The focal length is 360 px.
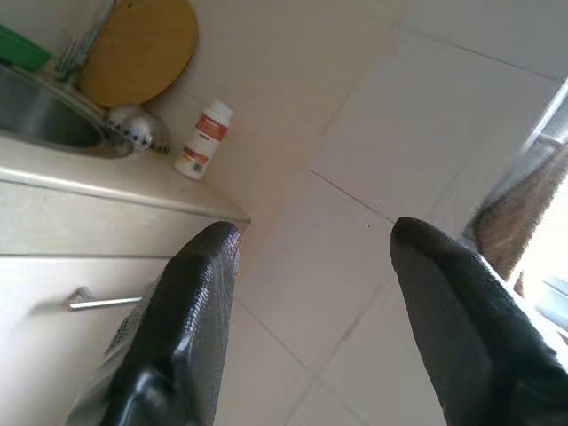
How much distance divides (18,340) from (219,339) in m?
0.411

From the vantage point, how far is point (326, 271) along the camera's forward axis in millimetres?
519

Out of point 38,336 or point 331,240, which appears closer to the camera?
point 38,336

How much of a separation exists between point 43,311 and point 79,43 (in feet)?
2.153

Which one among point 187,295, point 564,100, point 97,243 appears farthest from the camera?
point 564,100

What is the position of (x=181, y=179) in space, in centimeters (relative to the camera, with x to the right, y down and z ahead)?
(-15.5, -4.2, 55.0)

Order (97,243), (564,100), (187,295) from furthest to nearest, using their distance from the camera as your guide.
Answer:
(564,100) > (97,243) > (187,295)

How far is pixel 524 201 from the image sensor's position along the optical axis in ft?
1.354

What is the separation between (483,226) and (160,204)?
0.404 metres

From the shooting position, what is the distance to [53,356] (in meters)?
0.419

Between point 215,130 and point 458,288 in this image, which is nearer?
point 458,288

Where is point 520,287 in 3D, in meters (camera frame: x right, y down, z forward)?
(0.253, 0.087, 0.380)

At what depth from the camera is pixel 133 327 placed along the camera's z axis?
0.059 metres

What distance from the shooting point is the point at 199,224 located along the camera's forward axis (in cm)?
48.7

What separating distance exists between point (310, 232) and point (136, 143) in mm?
324

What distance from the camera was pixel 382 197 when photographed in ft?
1.622

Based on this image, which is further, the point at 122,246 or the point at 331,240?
the point at 331,240

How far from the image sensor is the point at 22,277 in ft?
1.104

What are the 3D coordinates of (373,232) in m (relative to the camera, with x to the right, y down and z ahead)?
(0.123, 0.036, 0.494)

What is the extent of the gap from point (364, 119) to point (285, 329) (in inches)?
13.10

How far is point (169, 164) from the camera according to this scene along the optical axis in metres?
0.595

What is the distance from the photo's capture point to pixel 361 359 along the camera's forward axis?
47.8cm

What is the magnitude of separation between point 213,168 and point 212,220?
6.35 inches
